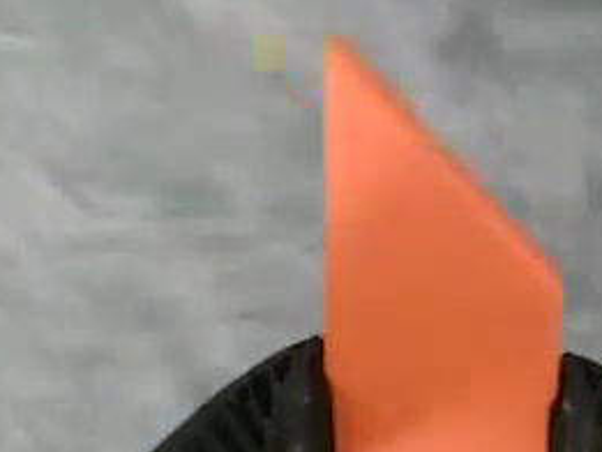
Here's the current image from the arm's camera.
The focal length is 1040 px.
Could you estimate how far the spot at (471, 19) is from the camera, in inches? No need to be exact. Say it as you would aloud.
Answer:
six inches
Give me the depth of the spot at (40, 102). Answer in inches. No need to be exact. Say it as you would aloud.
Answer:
seven inches
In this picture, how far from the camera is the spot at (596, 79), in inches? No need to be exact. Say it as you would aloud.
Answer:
six inches
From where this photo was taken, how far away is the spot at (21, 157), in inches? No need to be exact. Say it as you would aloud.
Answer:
eight inches
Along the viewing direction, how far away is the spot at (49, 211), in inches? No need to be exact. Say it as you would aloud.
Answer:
eight inches
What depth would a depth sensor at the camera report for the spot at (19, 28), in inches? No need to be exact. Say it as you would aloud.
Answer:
seven inches
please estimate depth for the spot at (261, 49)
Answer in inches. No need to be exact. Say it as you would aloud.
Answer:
seven inches
